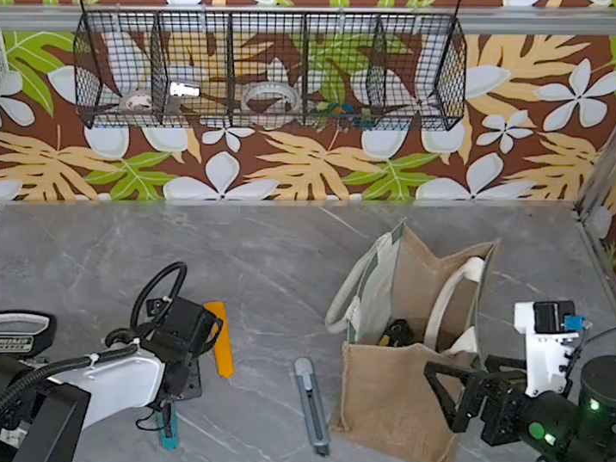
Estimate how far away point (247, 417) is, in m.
0.96
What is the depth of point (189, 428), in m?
0.94
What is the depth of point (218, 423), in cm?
94.5
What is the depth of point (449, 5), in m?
0.93
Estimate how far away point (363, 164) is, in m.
1.19
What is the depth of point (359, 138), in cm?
115.1
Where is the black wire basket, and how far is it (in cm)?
(317, 59), 98.2 cm
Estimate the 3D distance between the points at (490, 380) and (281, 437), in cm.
40.9
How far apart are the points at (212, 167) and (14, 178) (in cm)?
38.2
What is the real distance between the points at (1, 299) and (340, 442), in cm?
62.1
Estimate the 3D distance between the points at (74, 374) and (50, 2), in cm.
63.4
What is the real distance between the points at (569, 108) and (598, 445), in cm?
76.7
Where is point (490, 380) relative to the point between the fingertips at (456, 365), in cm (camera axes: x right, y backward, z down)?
0.1, 9.9, -0.1
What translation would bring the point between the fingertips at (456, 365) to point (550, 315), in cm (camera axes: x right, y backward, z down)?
5.2, 11.1, -6.3
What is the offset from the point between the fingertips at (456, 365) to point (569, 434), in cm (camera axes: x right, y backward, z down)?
6.2, 12.7, 4.3
